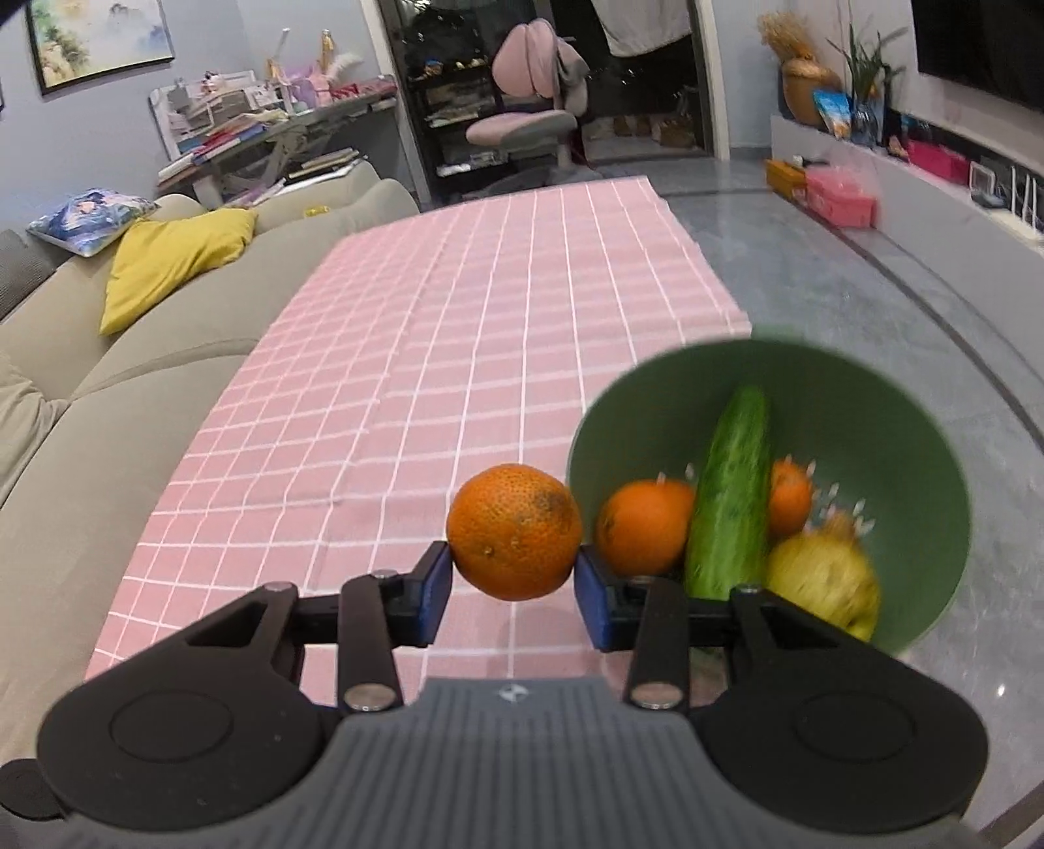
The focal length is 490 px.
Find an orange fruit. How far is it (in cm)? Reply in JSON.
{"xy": [642, 526], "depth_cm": 19.8}
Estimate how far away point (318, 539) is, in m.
0.316
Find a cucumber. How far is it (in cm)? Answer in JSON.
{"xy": [731, 489], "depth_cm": 19.6}
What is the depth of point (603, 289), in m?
0.487
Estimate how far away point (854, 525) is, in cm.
23.0
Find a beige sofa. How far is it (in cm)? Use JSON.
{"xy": [130, 406], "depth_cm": 57.1}
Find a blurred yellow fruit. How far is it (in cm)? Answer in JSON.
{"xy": [827, 582], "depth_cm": 15.8}
